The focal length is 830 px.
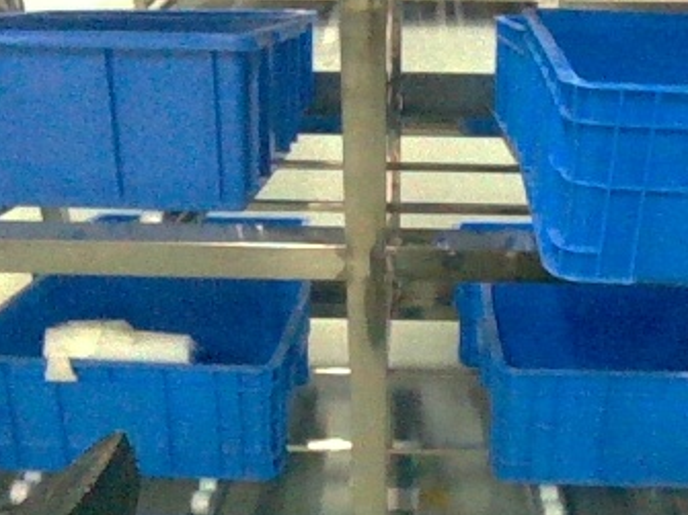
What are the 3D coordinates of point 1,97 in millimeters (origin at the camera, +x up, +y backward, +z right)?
(153, -815, -325)

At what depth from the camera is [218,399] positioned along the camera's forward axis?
1047 millimetres

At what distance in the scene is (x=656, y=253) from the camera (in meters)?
0.641

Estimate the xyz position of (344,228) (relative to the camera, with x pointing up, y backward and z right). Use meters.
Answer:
(0.028, -0.800, 0.001)

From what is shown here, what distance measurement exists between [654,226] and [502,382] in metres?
0.433

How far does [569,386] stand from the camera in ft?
3.292

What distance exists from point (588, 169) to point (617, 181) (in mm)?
24

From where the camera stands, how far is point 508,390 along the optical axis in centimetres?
101.8

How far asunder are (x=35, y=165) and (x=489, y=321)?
621 millimetres

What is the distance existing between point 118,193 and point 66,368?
311 mm

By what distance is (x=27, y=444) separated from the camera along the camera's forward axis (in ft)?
3.607

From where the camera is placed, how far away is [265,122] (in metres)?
0.892

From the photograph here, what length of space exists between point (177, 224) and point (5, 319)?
0.488m

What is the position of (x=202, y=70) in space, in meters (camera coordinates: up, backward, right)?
(0.174, -0.784, -0.130)

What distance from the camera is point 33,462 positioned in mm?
1111

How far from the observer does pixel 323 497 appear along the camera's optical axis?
1.209m

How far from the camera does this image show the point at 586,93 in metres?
0.594

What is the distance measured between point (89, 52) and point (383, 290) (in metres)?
0.352
